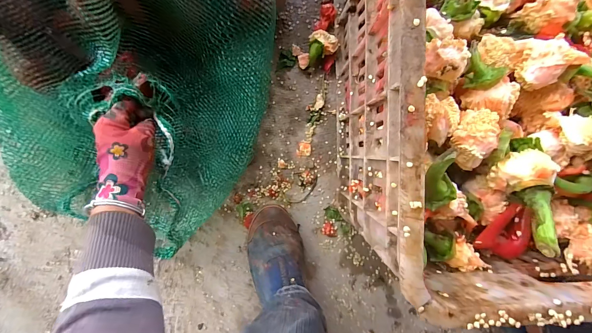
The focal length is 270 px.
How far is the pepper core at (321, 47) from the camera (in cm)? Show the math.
Edges: (313, 31), (313, 65)
Real size: about 5.6 cm
Size in the image = 65 - 31 = 34 px
Distance = focal length * real size / size in the image = 270 * 5.6 / 34 = 44.5 cm
